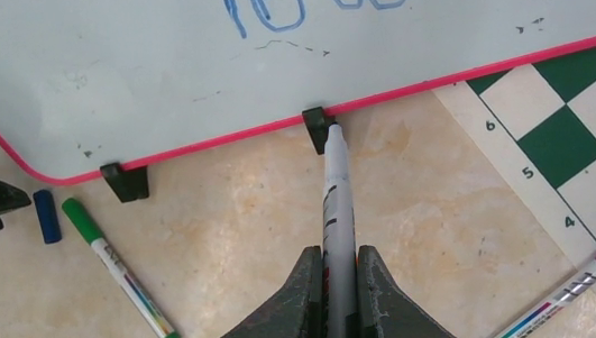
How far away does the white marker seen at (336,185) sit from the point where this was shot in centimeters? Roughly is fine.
16

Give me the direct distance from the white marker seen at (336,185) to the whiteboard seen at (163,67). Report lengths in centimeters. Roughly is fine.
18

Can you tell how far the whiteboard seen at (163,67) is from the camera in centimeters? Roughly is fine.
30

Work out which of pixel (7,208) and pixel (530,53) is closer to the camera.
pixel (530,53)

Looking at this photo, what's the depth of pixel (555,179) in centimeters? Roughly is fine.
27

